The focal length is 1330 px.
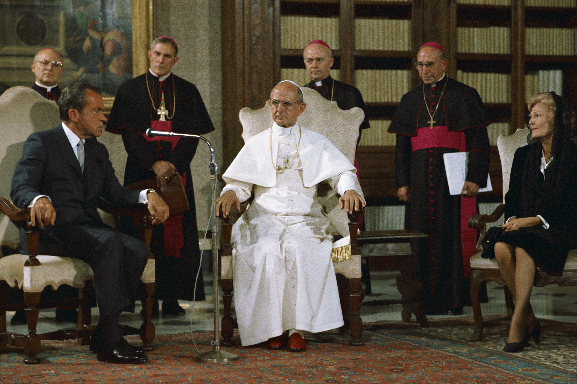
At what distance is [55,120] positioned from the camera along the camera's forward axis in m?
7.71

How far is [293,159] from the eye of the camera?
7.79 meters

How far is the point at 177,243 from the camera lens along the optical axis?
8.88 metres

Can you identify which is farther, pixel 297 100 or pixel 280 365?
pixel 297 100

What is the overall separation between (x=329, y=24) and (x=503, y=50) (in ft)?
5.72

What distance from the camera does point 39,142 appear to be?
6.76 metres

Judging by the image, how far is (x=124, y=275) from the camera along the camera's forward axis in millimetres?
6664

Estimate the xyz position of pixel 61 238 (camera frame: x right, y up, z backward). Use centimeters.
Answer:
(-112, -23, -657)

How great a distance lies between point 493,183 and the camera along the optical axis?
40.3ft

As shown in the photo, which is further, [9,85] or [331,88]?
[9,85]

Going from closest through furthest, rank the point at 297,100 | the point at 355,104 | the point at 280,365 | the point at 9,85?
the point at 280,365, the point at 297,100, the point at 355,104, the point at 9,85

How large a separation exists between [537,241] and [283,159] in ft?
5.61

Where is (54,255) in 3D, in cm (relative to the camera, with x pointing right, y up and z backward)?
(-115, -31, -657)

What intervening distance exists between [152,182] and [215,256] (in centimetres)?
214

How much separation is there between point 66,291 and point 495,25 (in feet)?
20.6

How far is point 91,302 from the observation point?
7746 mm

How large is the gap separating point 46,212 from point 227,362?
1088mm

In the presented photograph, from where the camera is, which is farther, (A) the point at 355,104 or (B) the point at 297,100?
(A) the point at 355,104

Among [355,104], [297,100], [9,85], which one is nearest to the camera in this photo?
[297,100]

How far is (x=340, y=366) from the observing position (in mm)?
6035

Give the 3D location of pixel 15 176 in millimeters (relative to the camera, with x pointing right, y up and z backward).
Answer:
(-1352, 75, -6594)

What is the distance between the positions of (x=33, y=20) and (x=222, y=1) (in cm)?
184

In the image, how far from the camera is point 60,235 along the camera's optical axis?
6578mm
